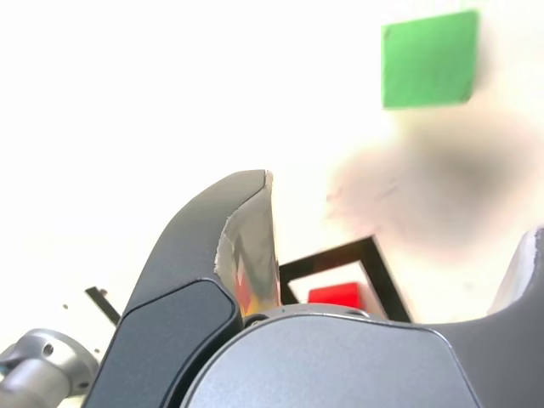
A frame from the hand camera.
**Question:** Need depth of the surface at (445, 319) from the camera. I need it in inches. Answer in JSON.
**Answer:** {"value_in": 10.2}

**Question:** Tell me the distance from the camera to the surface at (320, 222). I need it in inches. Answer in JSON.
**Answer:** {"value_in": 9.7}

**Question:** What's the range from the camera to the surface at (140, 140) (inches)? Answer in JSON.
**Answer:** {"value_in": 9.8}

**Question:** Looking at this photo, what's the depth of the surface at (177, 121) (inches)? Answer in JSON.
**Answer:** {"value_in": 9.3}

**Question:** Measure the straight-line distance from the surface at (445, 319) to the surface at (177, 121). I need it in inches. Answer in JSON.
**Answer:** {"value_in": 10.1}

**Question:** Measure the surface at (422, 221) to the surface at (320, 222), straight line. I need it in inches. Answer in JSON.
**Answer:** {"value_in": 2.8}

